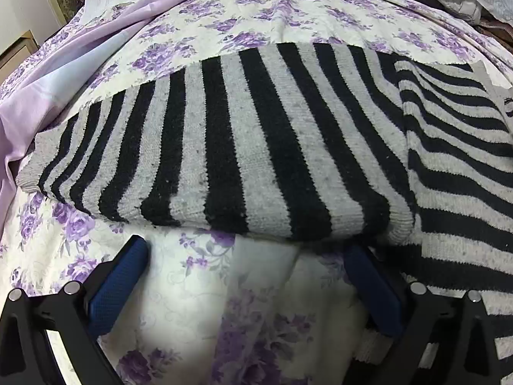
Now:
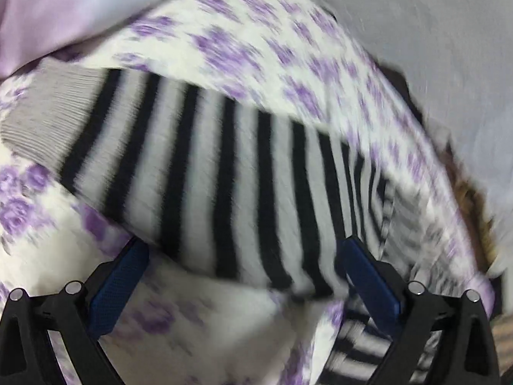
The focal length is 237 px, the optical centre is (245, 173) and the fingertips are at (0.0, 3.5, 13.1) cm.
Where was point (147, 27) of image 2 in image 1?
[100, 79]
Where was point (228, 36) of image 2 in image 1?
[166, 45]
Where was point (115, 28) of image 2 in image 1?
[79, 93]
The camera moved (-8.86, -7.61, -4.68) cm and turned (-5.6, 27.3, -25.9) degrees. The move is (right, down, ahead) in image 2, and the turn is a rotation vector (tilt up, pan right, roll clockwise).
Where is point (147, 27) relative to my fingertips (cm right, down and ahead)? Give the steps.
In image 1: (100, 79)
Lens distortion: too large to triangulate
Estimated depth ≈ 16.3 cm
Right of the camera ≈ -8.4 cm
Down from the camera ≈ -12.6 cm
Offset = (right, down, depth) − fingertips = (-8.4, -12.6, 16.3) − (0.0, 3.5, 13.1) = (-8.4, -16.1, 3.2) cm
Between the fingers? no
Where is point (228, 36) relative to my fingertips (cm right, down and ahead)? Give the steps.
In image 1: (166, 45)
Lens distortion: large, but it mostly cancels out here
Without the rotation = (166, 45) rotated by (5.6, -27.3, 25.9) degrees = (102, -87)
Parallax in x = 102 − 228 = -126 px
Pixels from centre = 102 − 245 = -143 px
Depth = (focal length × move right − pixels from centre × move ahead) ÷ parallax = (237 × (-8.86) − (-143) × (-4.68)) ÷ (-126) = (-2099.82 − 669.24) ÷ (-126) = -2769.06 ÷ (-126) = 22.0 cm
Right of the camera ≈ -1.8 cm
Down from the camera ≈ -14.5 cm
Offset = (right, down, depth) − fingertips = (-1.8, -14.5, 22.0) − (0.0, 3.5, 13.1) = (-1.8, -18.0, 8.9) cm
Between the fingers? no
